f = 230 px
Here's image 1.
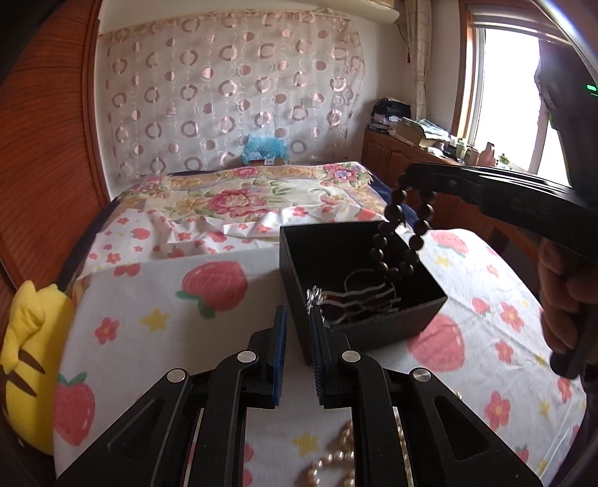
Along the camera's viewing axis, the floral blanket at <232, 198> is 39.8in out.
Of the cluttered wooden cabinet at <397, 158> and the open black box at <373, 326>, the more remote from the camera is the cluttered wooden cabinet.
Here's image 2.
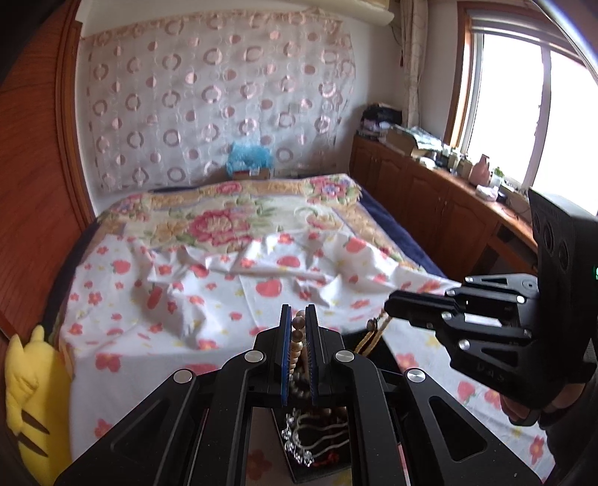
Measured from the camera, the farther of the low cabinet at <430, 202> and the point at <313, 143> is the point at <313, 143>.
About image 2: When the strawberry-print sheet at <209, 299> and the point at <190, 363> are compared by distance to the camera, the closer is the point at <190, 363>.
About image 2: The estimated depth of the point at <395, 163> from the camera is 61.3in.
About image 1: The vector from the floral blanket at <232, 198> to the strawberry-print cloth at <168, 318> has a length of 35.0in.
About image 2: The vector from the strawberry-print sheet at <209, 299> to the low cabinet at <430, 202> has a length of 55.5in.
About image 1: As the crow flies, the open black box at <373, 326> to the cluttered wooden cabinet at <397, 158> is 74.3in.
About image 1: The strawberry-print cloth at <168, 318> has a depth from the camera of 7.9in.
